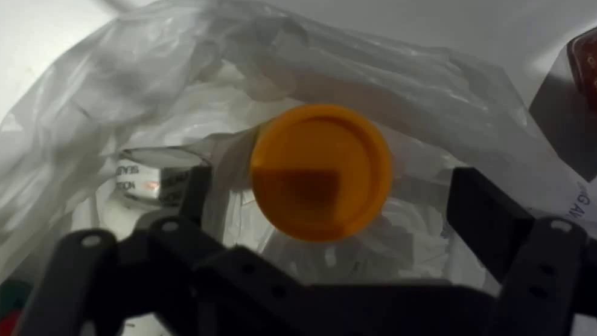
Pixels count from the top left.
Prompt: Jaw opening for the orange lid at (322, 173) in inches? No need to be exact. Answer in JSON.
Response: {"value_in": 2}

